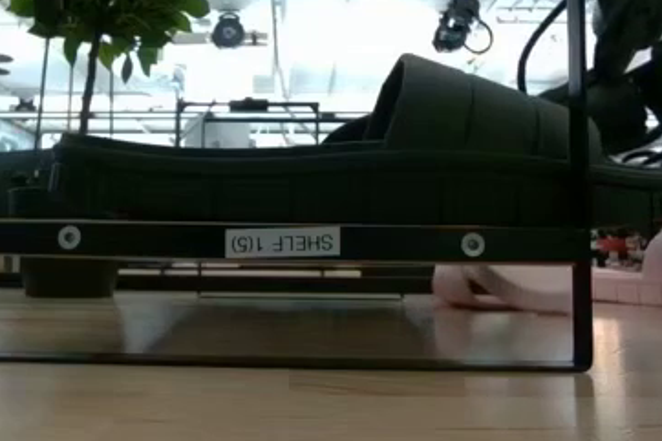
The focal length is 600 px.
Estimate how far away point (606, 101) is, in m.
0.439
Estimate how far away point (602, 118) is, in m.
0.438
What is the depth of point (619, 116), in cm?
43.5
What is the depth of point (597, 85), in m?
0.451
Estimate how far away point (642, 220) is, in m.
0.441
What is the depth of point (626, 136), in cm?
44.0
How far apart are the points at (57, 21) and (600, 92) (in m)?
0.433
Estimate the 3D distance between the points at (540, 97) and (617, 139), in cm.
6.5
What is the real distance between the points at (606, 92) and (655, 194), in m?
0.083
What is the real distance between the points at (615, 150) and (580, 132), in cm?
3.3
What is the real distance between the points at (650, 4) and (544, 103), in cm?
9.6
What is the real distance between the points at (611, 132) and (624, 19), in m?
0.080
